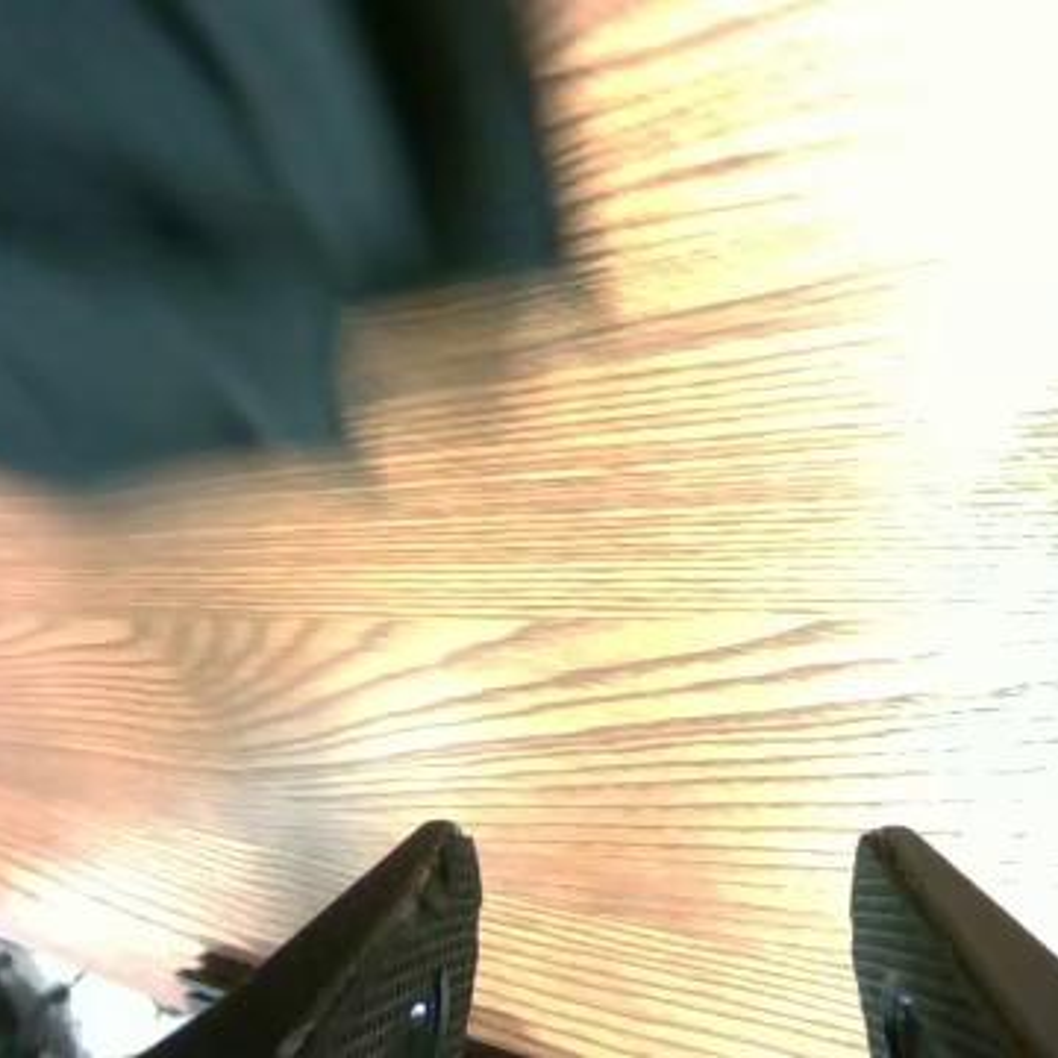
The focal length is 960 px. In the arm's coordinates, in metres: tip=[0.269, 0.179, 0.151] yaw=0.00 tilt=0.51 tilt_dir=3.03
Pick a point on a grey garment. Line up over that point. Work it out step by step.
Grey garment: at (77, 195)
Going straight down, the gripper lands at: (995, 453)
Offset right in the image ≈ -0.325 m
Offset up in the image ≈ 0.052 m
Image right, in the arm's axes = (cos(yaw), sin(yaw)) = (cos(0.00), sin(0.00)) = (1.000, 0.000)
Image up, in the arm's axes = (-sin(yaw), cos(yaw)) = (0.000, 1.000)
Move = offset right × image right + offset up × image up = -0.325 × (1.000, 0.000) + 0.052 × (0.000, 1.000) = (-0.325, 0.052) m
Goal = tip + move = (0.269, 0.179) + (-0.325, 0.052) = (-0.056, 0.231) m
Distance to move = √((-0.325)² + 0.052²) = 0.329 m
Lined up to begin with (within 0.02 m)? 0.329 ≥ 0.02, so no
